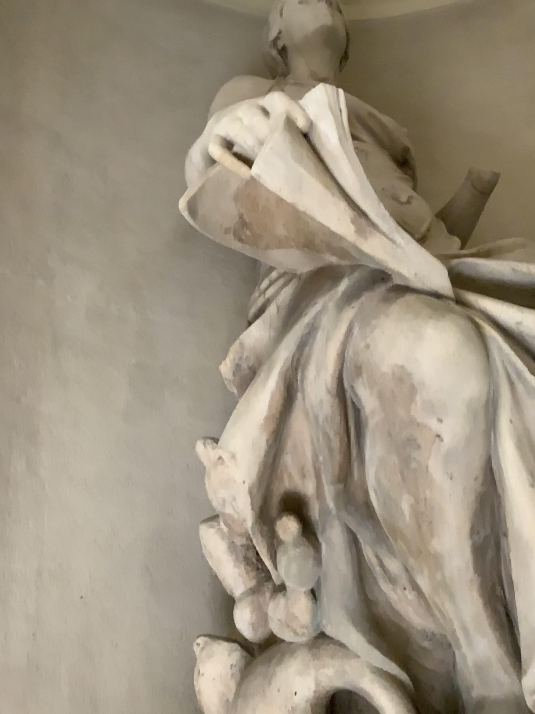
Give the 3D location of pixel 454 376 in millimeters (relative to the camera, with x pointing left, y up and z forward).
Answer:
(-338, -39, 1092)

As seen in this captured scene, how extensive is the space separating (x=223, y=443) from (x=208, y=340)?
1034 millimetres

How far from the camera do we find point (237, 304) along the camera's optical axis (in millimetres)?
2512

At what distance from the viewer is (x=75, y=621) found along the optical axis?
1658mm

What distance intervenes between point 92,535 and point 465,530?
3.61 ft

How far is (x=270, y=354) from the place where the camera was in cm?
152

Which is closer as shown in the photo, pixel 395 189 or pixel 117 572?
pixel 117 572

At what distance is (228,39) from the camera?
3188 mm

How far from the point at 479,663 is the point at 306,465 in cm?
57

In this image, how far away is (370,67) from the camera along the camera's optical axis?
3.41 meters

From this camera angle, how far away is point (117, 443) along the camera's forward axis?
1.96 meters

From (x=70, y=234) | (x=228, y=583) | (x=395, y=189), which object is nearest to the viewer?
(x=228, y=583)

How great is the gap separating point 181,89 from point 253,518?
2.28 m

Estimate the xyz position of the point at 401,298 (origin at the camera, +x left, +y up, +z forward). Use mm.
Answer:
(-264, 113, 1194)

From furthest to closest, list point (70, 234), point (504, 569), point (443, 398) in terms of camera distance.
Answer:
1. point (70, 234)
2. point (504, 569)
3. point (443, 398)

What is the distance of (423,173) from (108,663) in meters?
2.62

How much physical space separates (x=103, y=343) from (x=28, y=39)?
1.27 metres

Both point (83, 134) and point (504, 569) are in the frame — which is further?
point (83, 134)

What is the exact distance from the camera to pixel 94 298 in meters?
2.12

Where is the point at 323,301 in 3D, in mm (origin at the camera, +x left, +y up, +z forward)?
(-122, 120, 1339)

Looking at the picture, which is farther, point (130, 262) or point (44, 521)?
point (130, 262)

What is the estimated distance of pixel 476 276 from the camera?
1.39 meters

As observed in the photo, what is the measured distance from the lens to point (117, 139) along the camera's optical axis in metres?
2.50
